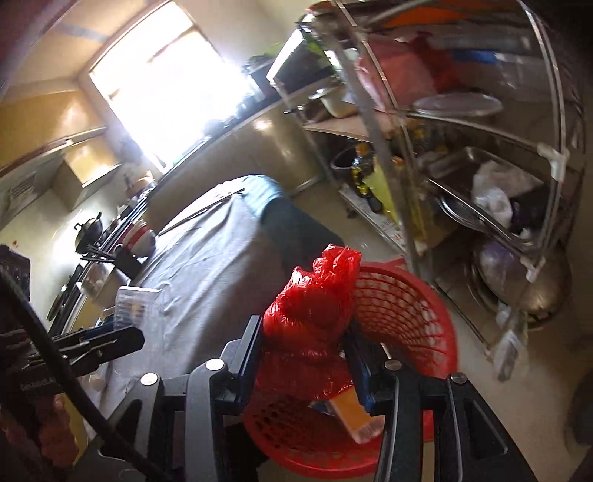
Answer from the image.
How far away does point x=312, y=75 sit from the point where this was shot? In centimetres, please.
I'd estimate 127.3cm.

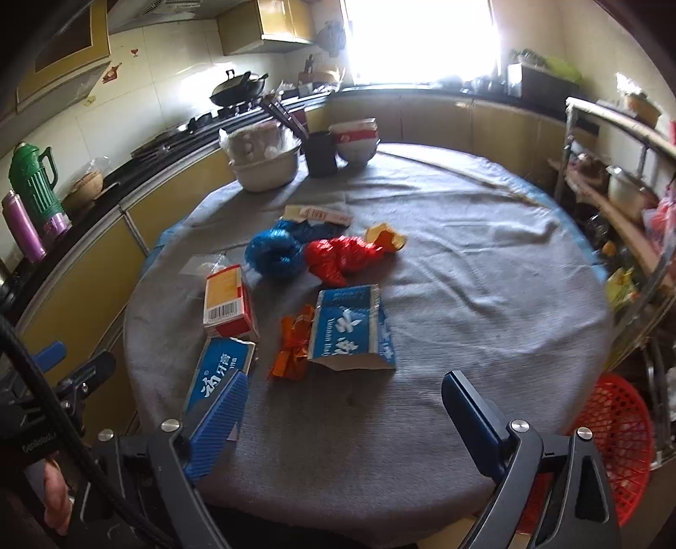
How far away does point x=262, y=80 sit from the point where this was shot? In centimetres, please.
I'd estimate 93.1cm.

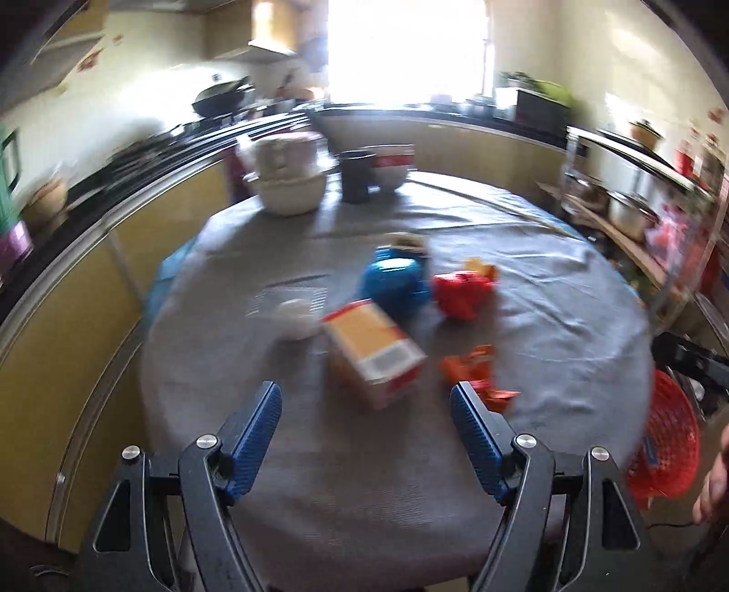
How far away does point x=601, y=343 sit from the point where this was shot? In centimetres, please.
I'd estimate 27.1cm.

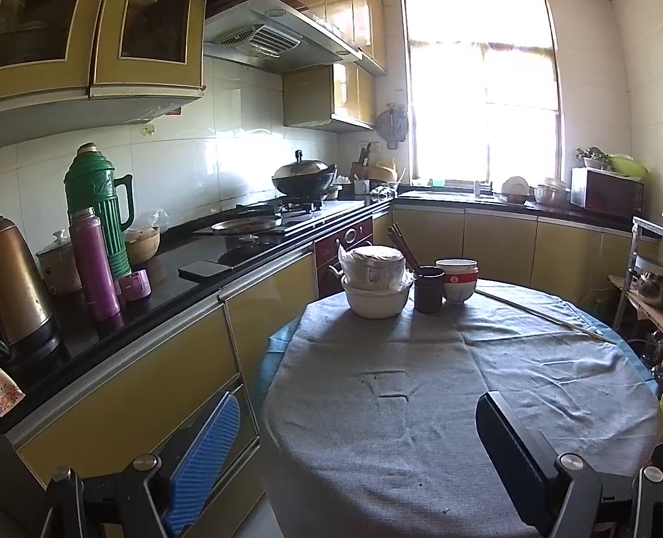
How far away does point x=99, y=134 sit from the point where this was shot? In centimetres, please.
I'd estimate 81.9cm.

